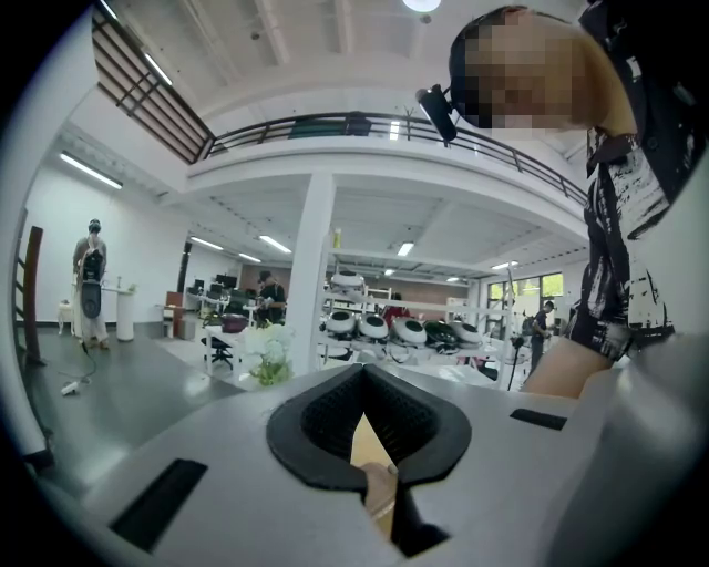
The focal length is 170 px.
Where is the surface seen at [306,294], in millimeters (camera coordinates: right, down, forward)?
(-487, 111, 1489)

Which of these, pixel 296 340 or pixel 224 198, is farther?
pixel 224 198

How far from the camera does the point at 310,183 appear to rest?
5.138 ft

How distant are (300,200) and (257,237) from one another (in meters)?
1.682

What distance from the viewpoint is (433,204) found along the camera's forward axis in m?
2.299

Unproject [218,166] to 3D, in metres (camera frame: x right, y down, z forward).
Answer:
(-1.976, -1.622, 1.660)

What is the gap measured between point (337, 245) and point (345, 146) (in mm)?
1078

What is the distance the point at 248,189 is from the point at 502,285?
8159mm

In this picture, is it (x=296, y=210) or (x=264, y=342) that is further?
(x=296, y=210)

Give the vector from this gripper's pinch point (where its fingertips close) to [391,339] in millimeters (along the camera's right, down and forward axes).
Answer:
(326, 549, 1574)

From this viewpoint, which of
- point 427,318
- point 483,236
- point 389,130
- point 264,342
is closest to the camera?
point 264,342

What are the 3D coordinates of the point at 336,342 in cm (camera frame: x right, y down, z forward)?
(-21.5, 55.9, 147.7)

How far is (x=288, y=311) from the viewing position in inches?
57.35

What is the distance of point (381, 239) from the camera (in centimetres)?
386.8

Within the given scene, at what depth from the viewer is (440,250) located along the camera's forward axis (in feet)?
13.137

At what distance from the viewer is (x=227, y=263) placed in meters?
5.971

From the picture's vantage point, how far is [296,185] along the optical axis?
5.840ft

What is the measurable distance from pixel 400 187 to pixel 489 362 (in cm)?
309.6

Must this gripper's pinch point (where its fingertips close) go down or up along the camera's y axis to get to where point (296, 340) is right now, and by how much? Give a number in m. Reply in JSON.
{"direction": "down", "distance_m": 0.492}

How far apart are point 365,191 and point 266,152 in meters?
1.387

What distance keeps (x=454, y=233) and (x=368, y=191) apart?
6.470ft

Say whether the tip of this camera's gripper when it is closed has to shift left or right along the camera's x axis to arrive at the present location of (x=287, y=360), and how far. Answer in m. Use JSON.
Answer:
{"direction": "left", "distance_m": 0.164}

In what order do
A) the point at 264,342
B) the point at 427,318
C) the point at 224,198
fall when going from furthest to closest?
the point at 427,318, the point at 224,198, the point at 264,342

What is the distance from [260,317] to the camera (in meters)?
2.612

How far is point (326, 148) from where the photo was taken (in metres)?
1.520

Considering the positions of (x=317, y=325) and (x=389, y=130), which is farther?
(x=389, y=130)

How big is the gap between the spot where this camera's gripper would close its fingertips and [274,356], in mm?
266
